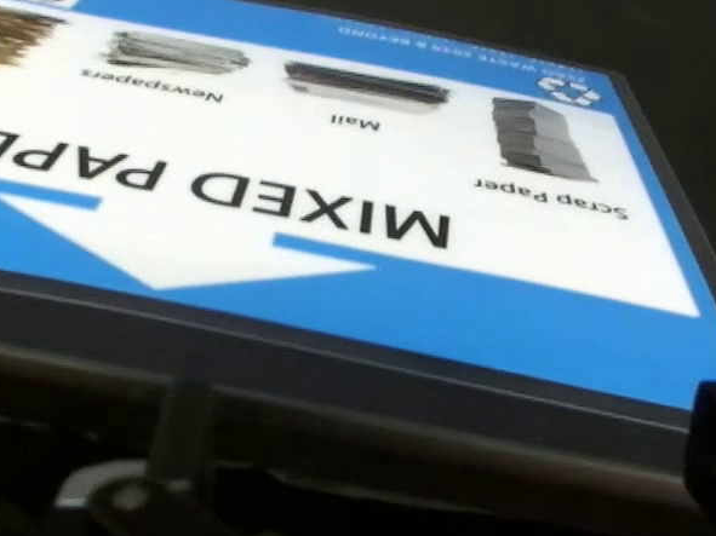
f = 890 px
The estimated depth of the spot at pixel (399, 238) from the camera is 23 centimetres.
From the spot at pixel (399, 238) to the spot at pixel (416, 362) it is 5 centimetres.
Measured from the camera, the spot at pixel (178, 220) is 22 centimetres away.
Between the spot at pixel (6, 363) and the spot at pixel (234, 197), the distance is 8 centimetres.
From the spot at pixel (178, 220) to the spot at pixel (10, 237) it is 4 centimetres.
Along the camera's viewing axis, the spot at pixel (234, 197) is 23 centimetres out.
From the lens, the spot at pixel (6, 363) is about 17 centimetres away.
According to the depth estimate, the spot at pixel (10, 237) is 20 centimetres from the camera.
